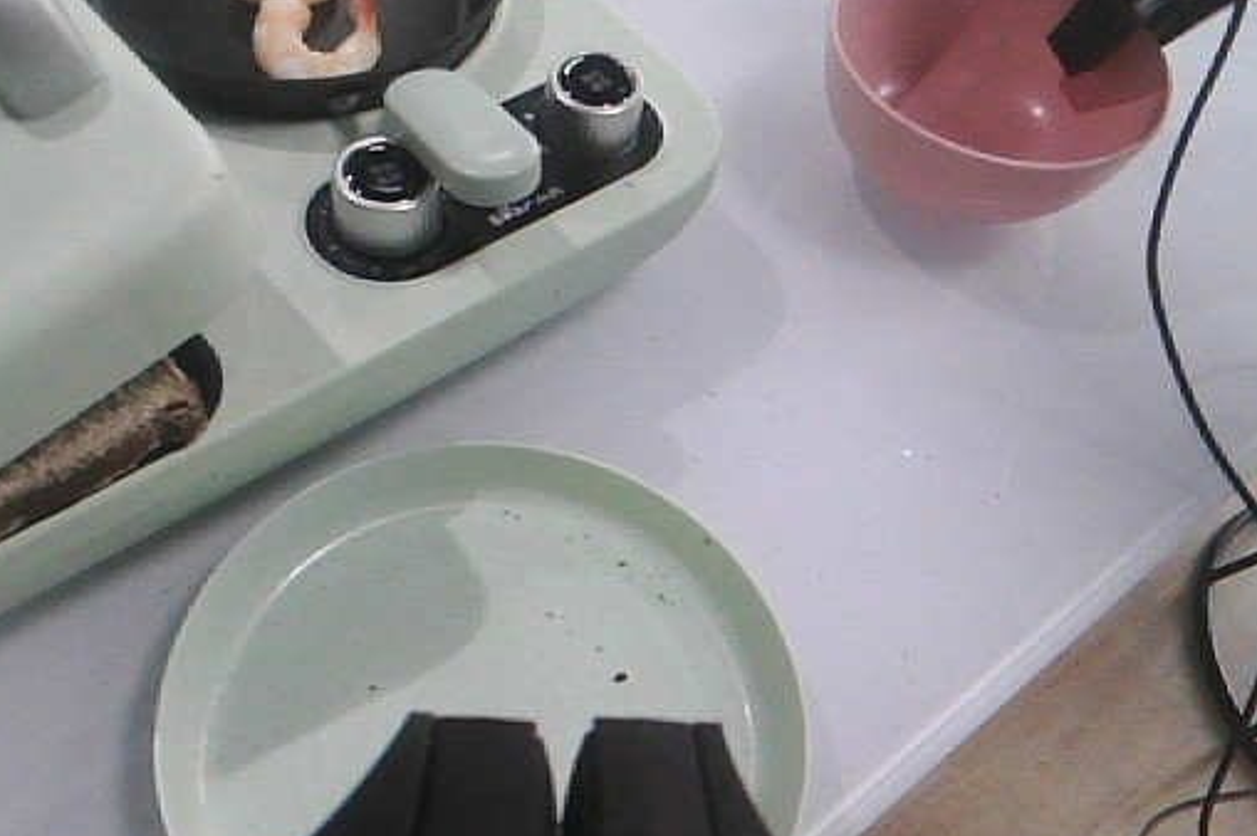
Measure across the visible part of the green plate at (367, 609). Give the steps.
Physical span ≈ 18.3 cm
Edges: (160, 700), (779, 629)
Span in the image = √((779 - 160)² + (700 - 629)²) = 623 px
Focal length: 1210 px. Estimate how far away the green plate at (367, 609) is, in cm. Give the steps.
Distance from the camera = focal length · physical span / span in the image = 1210 · 18.3 / 623 = 35.5 cm
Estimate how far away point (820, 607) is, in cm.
40.1
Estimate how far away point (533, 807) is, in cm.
10.0
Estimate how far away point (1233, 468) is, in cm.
45.2
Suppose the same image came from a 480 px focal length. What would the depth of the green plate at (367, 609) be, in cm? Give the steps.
Distance from the camera = focal length · physical span / span in the image = 480 · 18.3 / 623 = 14.1 cm
